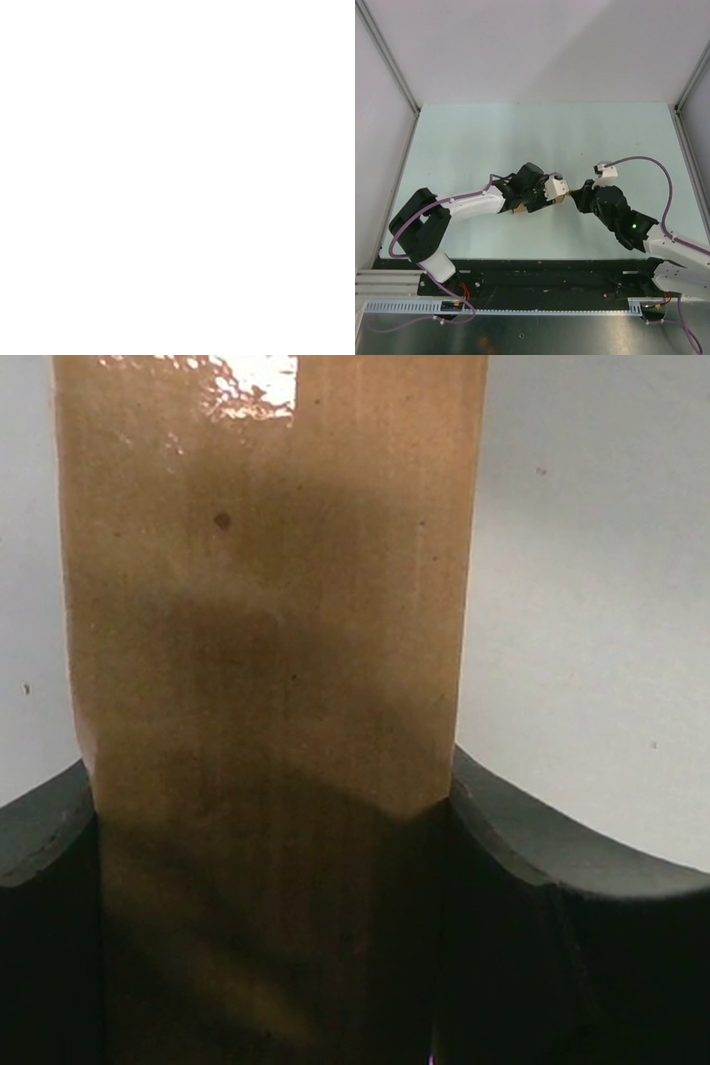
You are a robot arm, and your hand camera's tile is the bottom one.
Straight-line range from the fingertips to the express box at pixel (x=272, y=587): 60 mm.
